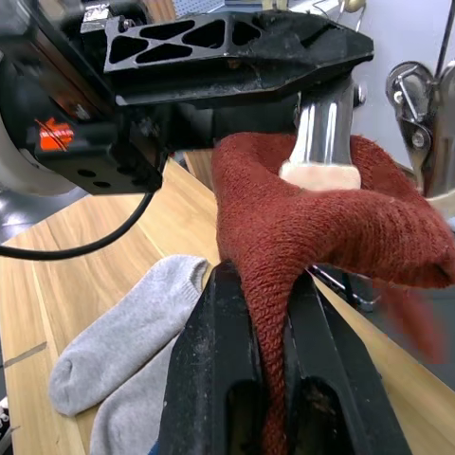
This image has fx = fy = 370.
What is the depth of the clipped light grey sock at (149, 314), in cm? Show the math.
True span ≈ 18.4 cm
Edge pixels: (53, 404), (206, 262)
Apparent span = √((206 − 53)² + (404 − 262)²) = 209 px
Distance = focal length × true span / apparent span = 370 × 18.4 / 209 = 32.6 cm
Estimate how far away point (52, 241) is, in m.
0.493
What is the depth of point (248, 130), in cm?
14.1
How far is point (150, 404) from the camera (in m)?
0.276
